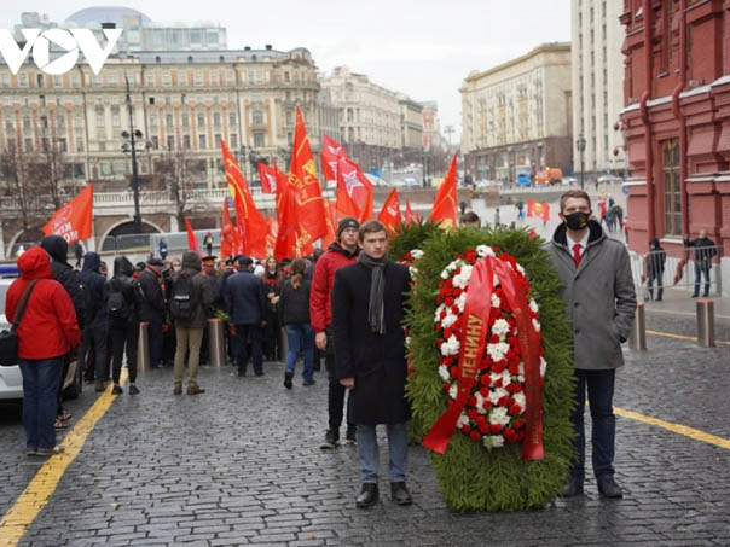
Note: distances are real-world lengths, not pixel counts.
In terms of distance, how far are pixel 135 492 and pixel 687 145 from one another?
1903 centimetres

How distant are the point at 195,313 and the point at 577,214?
714 cm

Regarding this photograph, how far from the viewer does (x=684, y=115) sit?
76.1 ft

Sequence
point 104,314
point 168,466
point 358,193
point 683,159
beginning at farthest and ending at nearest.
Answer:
point 683,159 → point 358,193 → point 104,314 → point 168,466

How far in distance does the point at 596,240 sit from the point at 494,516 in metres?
1.89

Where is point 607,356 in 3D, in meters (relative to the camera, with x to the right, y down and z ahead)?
(1.56, 0.54, 6.48)

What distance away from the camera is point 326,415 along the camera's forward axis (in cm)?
1022

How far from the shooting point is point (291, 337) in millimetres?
12192

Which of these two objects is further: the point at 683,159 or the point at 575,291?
the point at 683,159

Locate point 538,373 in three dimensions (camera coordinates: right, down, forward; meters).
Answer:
(1.07, 0.62, 6.20)

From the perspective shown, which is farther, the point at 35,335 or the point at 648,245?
the point at 648,245

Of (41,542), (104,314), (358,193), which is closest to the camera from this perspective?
(41,542)

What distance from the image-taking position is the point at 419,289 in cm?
656

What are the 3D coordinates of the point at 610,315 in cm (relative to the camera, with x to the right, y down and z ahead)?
(159, 27, 653)

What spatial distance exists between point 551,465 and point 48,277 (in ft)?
15.8

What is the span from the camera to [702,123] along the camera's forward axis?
73.5 ft

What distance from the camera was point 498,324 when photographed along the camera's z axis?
6.19 metres

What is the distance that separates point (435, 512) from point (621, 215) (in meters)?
46.5

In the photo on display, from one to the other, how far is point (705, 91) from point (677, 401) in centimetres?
1374

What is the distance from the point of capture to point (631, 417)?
369 inches

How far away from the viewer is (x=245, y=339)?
48.3ft

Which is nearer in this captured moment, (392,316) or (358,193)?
(392,316)

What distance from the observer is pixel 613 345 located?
648 cm
